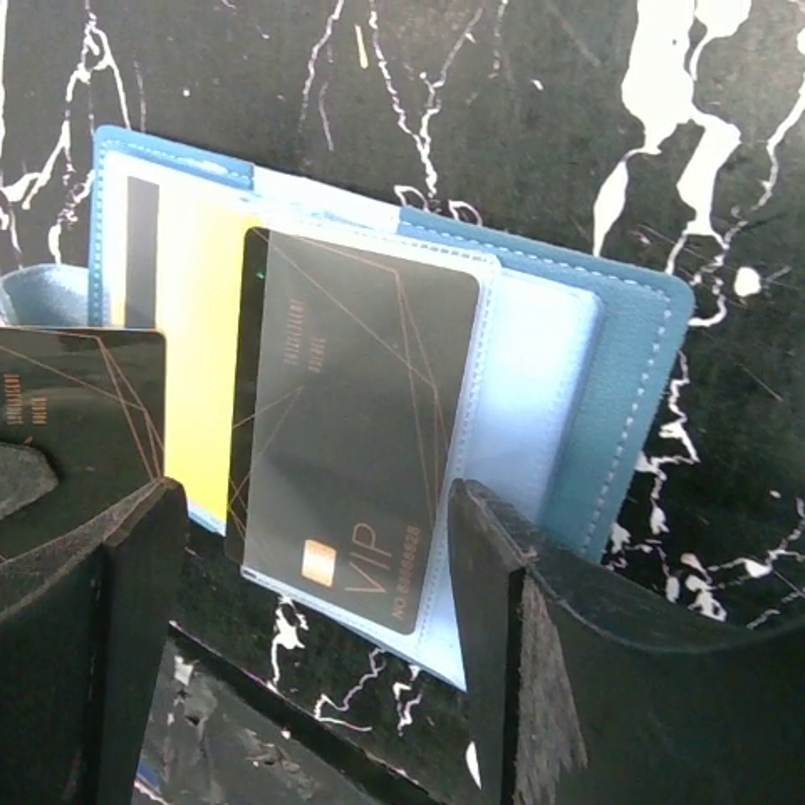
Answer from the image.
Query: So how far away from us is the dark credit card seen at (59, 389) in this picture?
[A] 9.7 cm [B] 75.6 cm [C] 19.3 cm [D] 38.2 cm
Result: [C] 19.3 cm
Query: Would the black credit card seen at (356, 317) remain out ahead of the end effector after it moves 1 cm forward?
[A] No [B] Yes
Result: [B] Yes
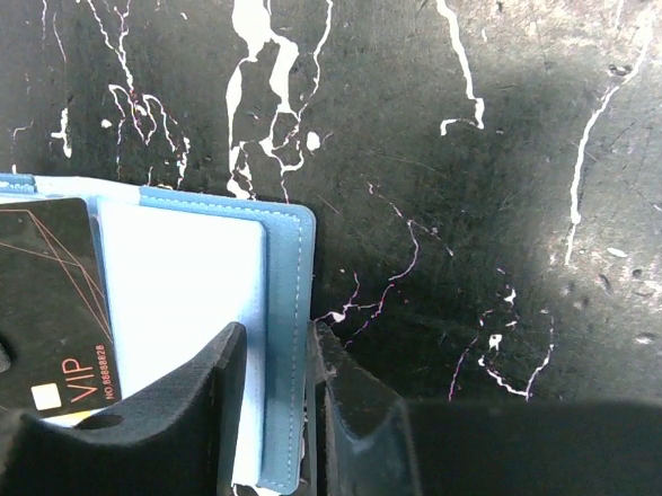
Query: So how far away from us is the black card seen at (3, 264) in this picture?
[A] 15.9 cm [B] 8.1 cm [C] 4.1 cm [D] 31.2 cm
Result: [A] 15.9 cm
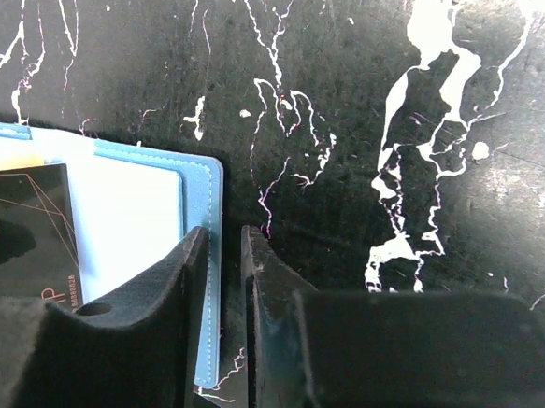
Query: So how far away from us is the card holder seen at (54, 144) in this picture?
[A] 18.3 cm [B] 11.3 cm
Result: [A] 18.3 cm
